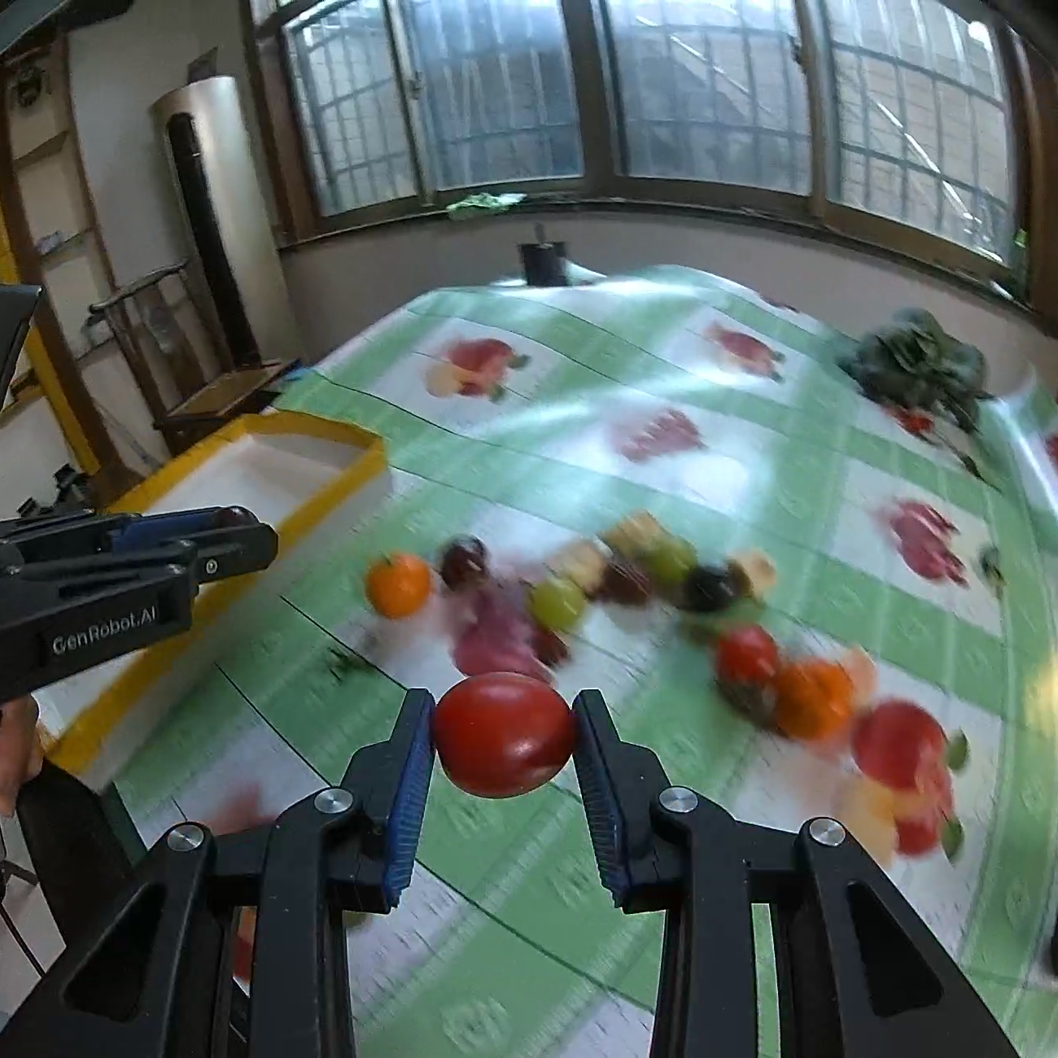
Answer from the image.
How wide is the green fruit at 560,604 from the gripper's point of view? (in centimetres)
2.7 cm

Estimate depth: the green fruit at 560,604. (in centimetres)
23.6 cm

